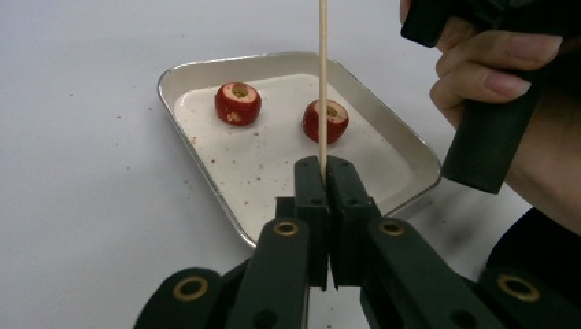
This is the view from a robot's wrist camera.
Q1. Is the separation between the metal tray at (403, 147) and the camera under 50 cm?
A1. yes

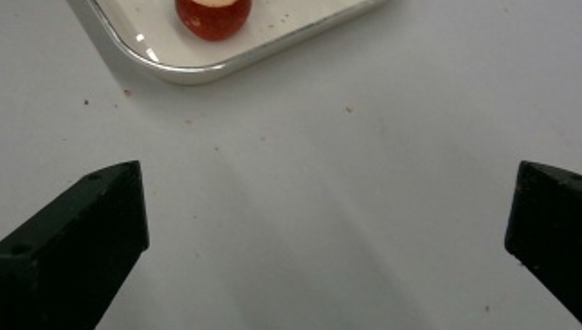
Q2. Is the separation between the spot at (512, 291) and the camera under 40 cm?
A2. yes

